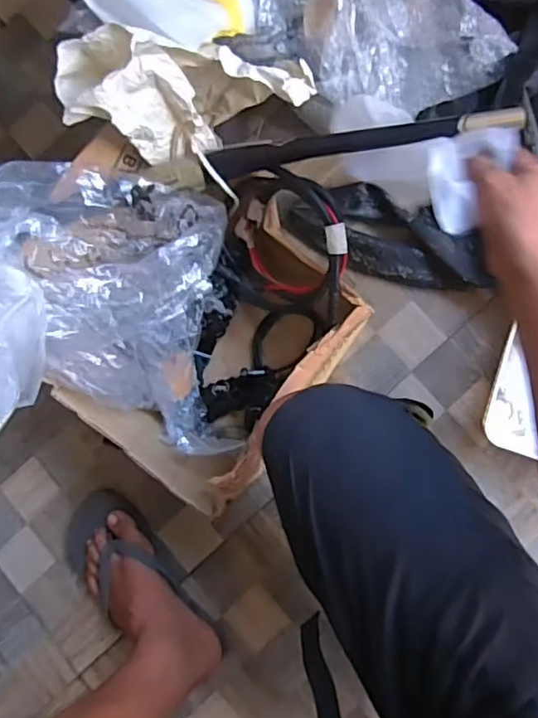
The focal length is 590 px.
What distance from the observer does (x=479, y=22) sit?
604 millimetres

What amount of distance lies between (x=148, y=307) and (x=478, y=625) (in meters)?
0.438

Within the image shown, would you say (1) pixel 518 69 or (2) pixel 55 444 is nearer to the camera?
(1) pixel 518 69

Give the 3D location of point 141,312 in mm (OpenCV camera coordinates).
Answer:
(-133, -52, 654)

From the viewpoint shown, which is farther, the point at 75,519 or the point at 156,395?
the point at 75,519

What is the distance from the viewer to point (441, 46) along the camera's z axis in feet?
2.065

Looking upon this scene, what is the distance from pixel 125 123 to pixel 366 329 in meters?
0.386

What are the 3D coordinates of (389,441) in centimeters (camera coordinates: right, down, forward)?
(10.3, 6.8, 49.9)

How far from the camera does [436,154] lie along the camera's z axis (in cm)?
49.0

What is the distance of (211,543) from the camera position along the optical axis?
0.821 metres

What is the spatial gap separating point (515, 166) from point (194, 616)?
0.644 metres

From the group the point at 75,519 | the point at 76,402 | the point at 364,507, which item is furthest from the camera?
the point at 75,519

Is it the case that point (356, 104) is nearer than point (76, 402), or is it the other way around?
point (356, 104)

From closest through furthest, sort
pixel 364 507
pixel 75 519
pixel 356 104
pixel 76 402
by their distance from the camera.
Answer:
pixel 364 507
pixel 356 104
pixel 76 402
pixel 75 519

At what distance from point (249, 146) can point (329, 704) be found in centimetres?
53.6

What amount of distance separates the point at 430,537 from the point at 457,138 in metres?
0.363

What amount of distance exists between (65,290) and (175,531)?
378mm

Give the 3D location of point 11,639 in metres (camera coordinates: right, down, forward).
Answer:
(-0.341, 0.374, 0.877)

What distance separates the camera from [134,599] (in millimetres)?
762

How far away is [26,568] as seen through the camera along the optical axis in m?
0.875

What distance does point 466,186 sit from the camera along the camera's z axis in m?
0.485

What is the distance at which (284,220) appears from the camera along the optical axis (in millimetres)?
803

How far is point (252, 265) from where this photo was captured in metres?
0.759
